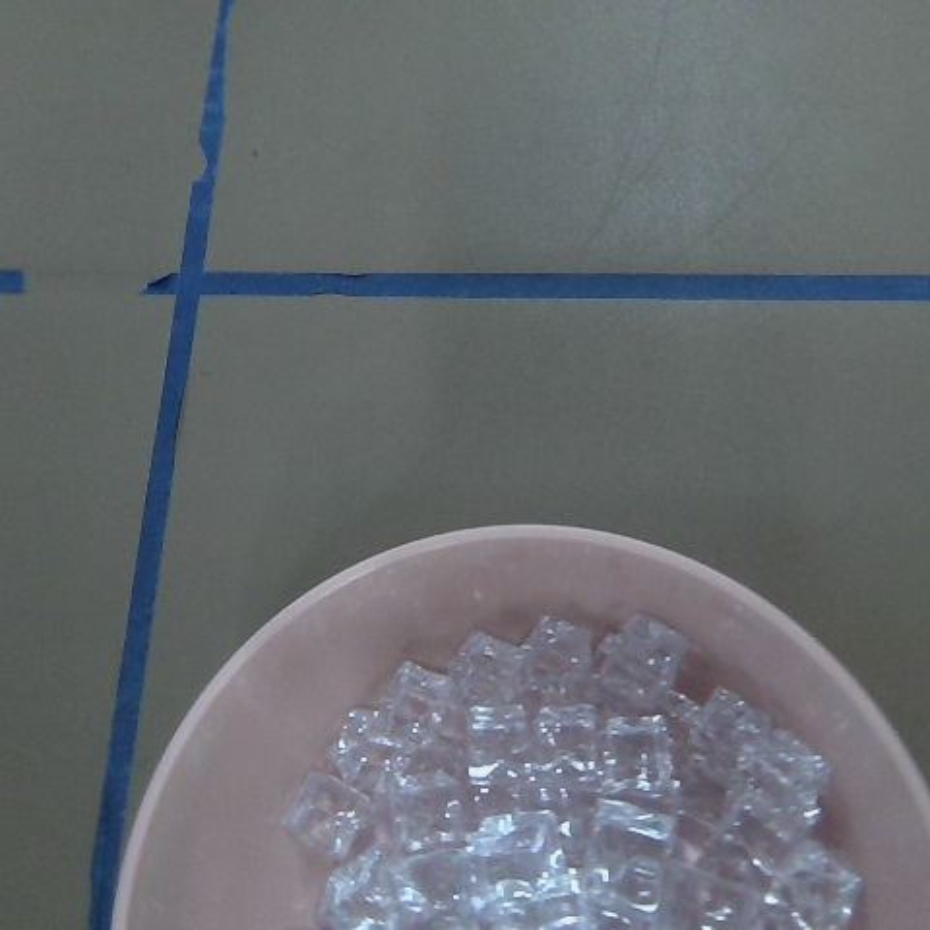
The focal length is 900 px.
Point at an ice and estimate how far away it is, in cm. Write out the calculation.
Pixel: (326, 818)
Edges: (294, 797), (360, 834)
Apparent span = √((360 - 294)² + (834 - 797)²) = 76 px
Physical span ≈ 2.4 cm
Distance = focal length × physical span / apparent span = 900 × 2.4 / 76 = 28.4 cm
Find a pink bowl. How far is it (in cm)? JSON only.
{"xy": [210, 863], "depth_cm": 24.8}
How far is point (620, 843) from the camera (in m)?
0.264
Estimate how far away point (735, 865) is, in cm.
26.2
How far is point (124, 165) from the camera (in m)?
0.376
